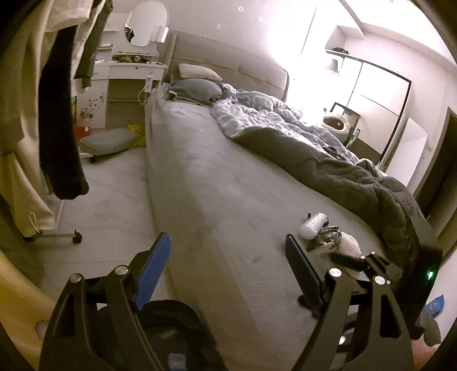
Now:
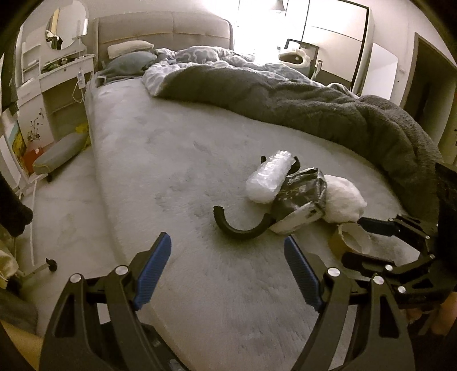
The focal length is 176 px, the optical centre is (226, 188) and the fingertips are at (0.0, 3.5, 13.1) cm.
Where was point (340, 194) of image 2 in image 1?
[347, 243]
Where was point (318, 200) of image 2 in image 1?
[337, 242]
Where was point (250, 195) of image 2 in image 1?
[301, 233]
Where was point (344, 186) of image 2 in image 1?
[350, 240]
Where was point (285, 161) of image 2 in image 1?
[322, 219]
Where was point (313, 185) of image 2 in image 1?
[335, 234]
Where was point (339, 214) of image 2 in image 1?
[344, 252]
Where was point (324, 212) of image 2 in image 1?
[338, 248]
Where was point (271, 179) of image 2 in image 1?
[315, 227]
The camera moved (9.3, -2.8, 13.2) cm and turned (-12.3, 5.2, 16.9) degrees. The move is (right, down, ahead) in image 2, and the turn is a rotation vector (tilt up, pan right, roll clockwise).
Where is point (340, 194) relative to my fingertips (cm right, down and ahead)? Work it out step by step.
Same point in image 1: (347, 243)
Lens distortion: too large to triangulate
Depth by eye ≈ 15.2 cm
Right of the camera ≈ 11.5 cm
Down from the camera ≈ 0.6 cm
Offset = (right, down, depth) - fingertips = (11.5, 0.6, 15.2) - (0.0, 3.5, 13.1) = (11.5, -2.9, 2.1) cm
Between the fingers? no
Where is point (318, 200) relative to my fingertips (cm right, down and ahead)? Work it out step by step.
Same point in image 1: (337, 242)
Lens distortion: too large to triangulate
Depth by eye ≈ 12.8 cm
Right of the camera ≈ 7.4 cm
Down from the camera ≈ 1.0 cm
Offset = (right, down, depth) - fingertips = (7.4, 1.0, 12.8) - (0.0, 3.5, 13.1) = (7.4, -2.5, -0.3) cm
Between the fingers? no
